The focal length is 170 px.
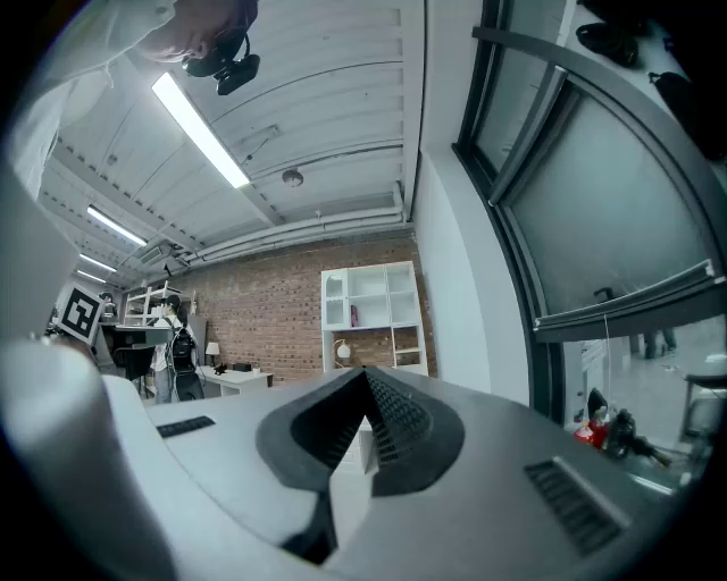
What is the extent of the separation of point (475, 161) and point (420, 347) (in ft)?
5.792

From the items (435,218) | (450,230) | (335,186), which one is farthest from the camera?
(335,186)

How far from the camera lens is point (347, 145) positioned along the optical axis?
1461 mm

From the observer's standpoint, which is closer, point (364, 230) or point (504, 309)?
point (504, 309)

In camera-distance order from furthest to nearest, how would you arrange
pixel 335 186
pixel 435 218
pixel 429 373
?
pixel 335 186 → pixel 429 373 → pixel 435 218

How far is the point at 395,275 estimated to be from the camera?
206.0 centimetres

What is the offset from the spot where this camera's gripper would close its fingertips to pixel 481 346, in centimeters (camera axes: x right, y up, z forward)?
(62.0, -28.6, 68.8)

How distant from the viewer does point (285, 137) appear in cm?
127.5

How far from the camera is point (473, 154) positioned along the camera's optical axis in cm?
109.5

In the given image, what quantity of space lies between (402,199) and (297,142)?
1.380m

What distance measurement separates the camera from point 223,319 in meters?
2.301

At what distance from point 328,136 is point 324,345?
2119 millimetres

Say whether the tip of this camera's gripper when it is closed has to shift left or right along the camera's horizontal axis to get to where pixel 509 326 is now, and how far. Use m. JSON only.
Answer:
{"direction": "right", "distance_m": 0.769}

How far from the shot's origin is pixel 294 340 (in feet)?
6.783

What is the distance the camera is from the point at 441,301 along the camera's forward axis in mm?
1500

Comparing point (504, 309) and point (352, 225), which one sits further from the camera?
point (352, 225)

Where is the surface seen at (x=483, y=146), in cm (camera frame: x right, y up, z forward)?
(94.5, 111.9, 100.7)

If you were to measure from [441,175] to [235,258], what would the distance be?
330.4 cm

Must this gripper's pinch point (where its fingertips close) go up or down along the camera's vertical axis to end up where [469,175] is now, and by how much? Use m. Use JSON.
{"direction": "up", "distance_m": 0.873}

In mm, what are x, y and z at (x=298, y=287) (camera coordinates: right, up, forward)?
(-960, -51, 2276)

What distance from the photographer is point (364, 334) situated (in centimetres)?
199.1

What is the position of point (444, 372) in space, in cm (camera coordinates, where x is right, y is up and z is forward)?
(75.1, -86.5, 147.0)

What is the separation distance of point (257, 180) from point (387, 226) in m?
1.762

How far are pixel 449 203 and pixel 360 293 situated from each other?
1.370 metres

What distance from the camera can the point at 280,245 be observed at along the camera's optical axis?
2.475 m

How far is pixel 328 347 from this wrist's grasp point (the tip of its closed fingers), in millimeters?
1875
